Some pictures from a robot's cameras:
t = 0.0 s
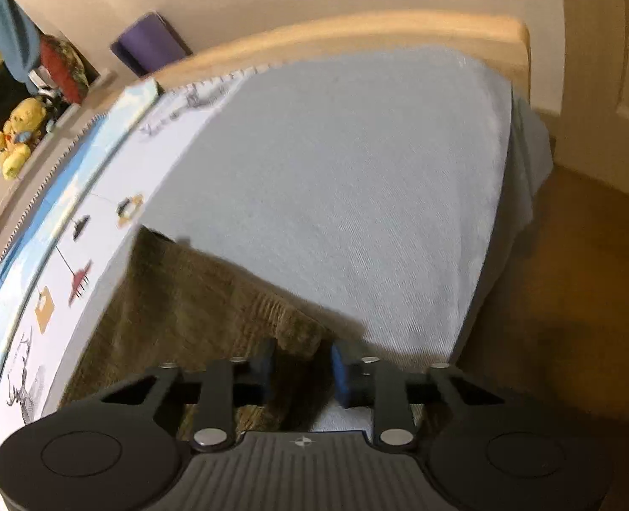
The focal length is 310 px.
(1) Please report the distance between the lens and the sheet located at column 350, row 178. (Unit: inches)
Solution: 9.9
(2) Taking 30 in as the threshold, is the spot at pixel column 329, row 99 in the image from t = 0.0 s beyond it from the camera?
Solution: No
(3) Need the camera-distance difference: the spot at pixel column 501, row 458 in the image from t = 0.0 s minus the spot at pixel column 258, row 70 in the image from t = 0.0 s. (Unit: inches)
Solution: -15.9
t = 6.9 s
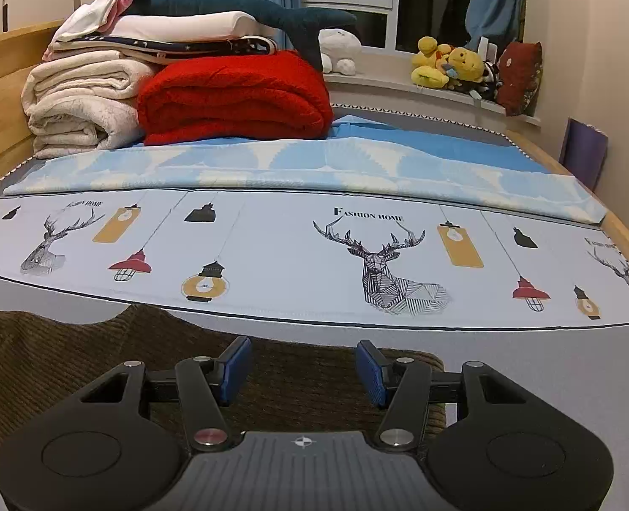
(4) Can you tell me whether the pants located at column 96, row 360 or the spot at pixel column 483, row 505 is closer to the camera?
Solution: spot at pixel column 483, row 505
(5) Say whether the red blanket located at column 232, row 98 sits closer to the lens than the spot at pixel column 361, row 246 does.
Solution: No
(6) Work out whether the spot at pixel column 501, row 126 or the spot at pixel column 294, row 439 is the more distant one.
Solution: spot at pixel column 501, row 126
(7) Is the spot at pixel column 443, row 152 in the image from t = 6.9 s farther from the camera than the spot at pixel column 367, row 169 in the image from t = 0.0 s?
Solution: Yes
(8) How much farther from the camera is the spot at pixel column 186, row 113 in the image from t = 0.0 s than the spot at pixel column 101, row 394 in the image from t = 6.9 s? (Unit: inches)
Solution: 16.8
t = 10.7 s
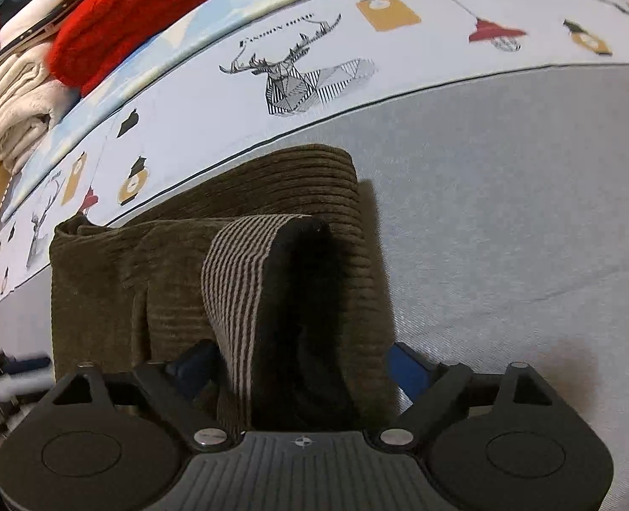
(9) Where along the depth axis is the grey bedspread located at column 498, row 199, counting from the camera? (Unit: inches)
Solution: 7.6
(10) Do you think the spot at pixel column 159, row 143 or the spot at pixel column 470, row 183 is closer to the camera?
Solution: spot at pixel column 470, row 183
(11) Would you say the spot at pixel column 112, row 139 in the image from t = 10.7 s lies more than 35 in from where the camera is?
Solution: No
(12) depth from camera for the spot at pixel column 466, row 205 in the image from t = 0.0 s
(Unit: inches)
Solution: 7.8
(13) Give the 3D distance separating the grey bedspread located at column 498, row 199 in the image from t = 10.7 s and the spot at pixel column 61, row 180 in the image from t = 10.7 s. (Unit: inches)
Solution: 30.5
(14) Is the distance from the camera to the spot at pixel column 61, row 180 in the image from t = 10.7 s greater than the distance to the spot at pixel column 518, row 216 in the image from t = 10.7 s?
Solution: Yes
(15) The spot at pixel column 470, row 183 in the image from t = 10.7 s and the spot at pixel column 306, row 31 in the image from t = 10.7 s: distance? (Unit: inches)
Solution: 12.7
